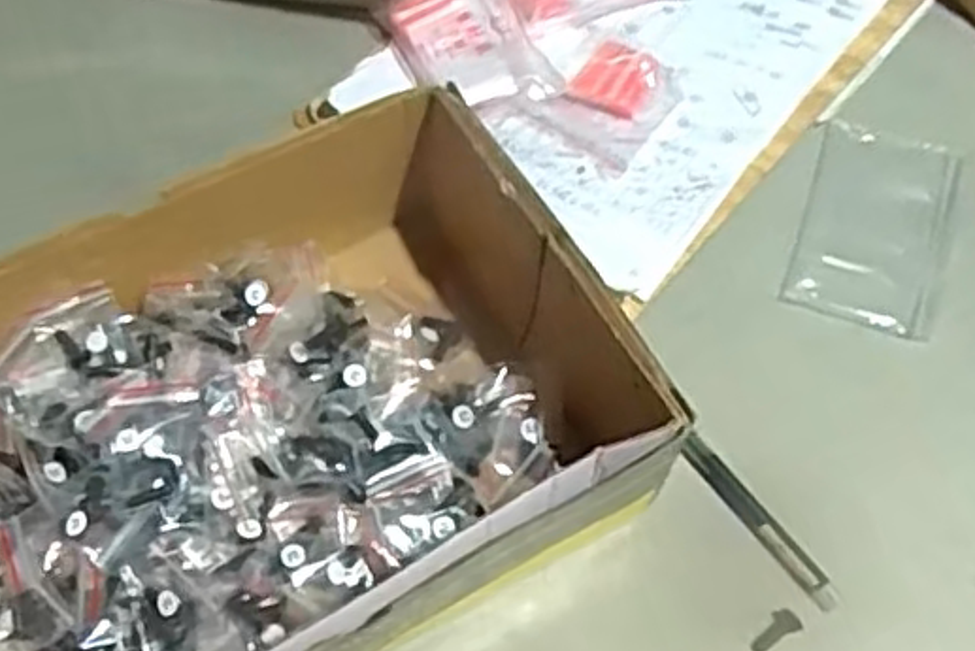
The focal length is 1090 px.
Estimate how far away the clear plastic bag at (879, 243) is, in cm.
57.0
